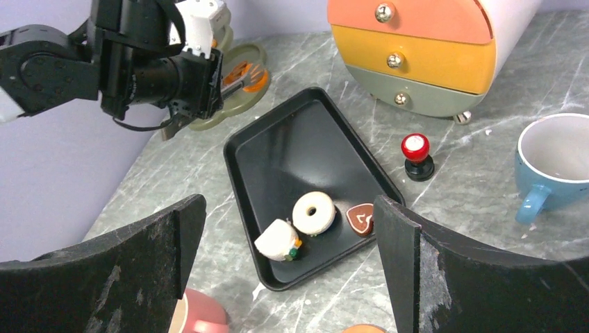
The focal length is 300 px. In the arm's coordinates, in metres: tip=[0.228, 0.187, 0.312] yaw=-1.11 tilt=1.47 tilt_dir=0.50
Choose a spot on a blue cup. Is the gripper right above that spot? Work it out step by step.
Blue cup: at (553, 142)
Where the gripper would land: (390, 303)
Offset right in the image ≈ 0.215 m
Offset up in the image ≈ 0.141 m
Image right, in the arm's axes = (cos(yaw), sin(yaw)) = (cos(-1.11), sin(-1.11)) = (0.445, -0.896)
Image up, in the arm's axes = (-sin(yaw), cos(yaw)) = (0.896, 0.445)
Move = offset right * image right + offset up * image up = 0.215 * (0.445, -0.896) + 0.141 * (0.896, 0.445) = (0.222, -0.130) m
Goal = tip + move = (0.228, 0.187) + (0.222, -0.130) = (0.450, 0.057) m
Length of the move = sqrt(0.222^2 + (-0.130)^2) = 0.257 m
Lined up (within 0.02 m)? 0.257 >= 0.02, so no
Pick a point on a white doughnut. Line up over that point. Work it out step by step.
White doughnut: at (313, 211)
Where the gripper would land: (390, 303)
Offset right in the image ≈ -0.096 m
Offset up in the image ≈ 0.140 m
Image right, in the arm's axes = (cos(yaw), sin(yaw)) = (cos(-1.11), sin(-1.11)) = (0.445, -0.896)
Image up, in the arm's axes = (-sin(yaw), cos(yaw)) = (0.896, 0.445)
Move = offset right * image right + offset up * image up = -0.096 * (0.445, -0.896) + 0.140 * (0.896, 0.445) = (0.083, 0.148) m
Goal = tip + move = (0.228, 0.187) + (0.083, 0.148) = (0.311, 0.335) m
Length of the move = sqrt(0.083^2 + 0.148^2) = 0.170 m
Already lined up (within 0.02 m)? 0.170 >= 0.02, so no
